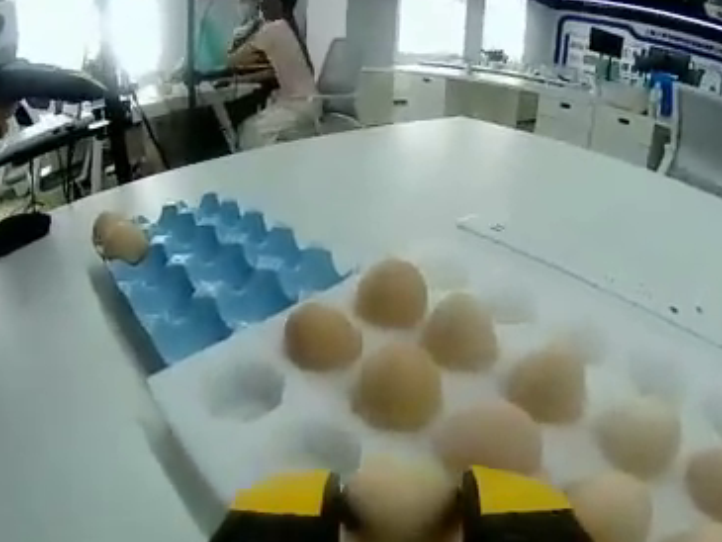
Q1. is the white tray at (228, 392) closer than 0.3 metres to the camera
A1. Yes.

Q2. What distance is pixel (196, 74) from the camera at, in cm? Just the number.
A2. 155.6

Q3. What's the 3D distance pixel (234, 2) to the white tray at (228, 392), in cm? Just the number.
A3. 179.7

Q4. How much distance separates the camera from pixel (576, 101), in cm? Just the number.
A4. 214.7

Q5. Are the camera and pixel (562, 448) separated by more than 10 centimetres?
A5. Yes.

